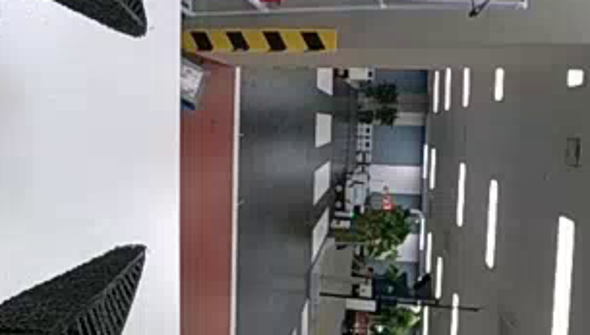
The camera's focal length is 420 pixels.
the surface at [471, 258] vs the surface at [486, 252] farther: The surface at [471, 258].
the surface at [196, 326] distance from viewpoint: 8.8 feet.
the surface at [486, 252] → the surface at [196, 326] length: 15.7 feet.
